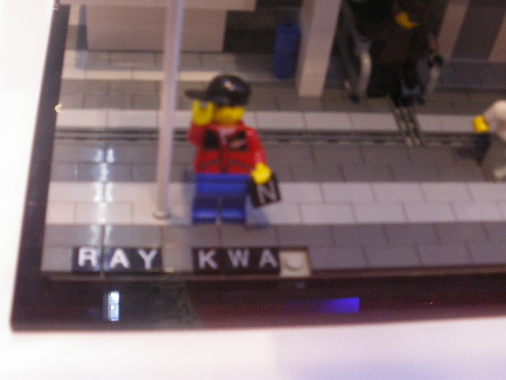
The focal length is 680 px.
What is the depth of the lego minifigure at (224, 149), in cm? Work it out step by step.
Edge pixels: (224, 74), (232, 223)
Physical span ≈ 3.9 cm
Apparent span = √((232 − 224)² + (223 − 74)²) = 149 px
Depth = focal length × physical span / apparent span = 680 × 3.9 / 149 = 17.8 cm
